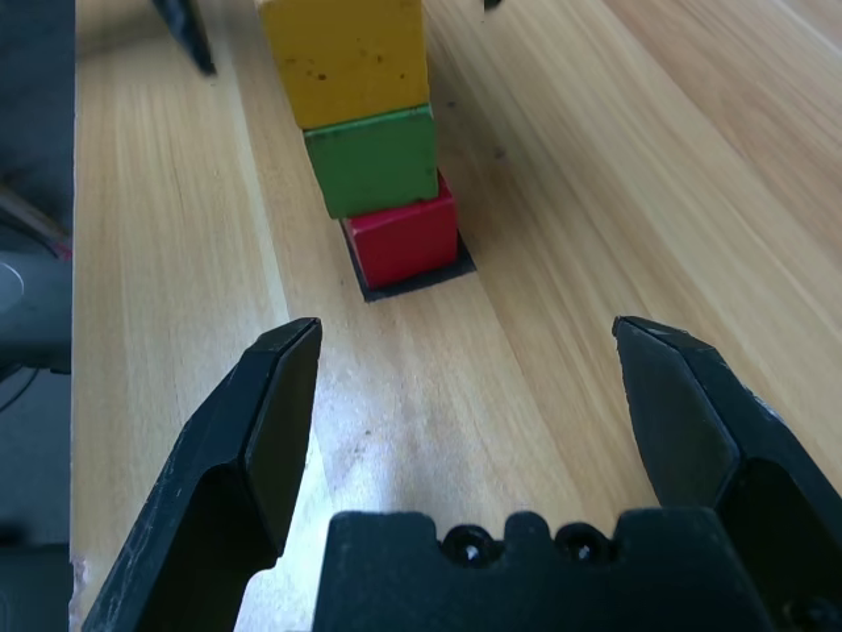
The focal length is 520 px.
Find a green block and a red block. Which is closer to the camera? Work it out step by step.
Green block: pixel (380, 157), depth: about 16.3 cm
Red block: pixel (404, 237), depth: about 19.2 cm
Comparison: 16.3 < 19.2
Answer: green block
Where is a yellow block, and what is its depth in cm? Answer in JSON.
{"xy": [345, 59], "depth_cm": 13.6}
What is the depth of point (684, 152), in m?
0.24
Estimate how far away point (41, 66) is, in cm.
162.5
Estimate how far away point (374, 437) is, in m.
0.18
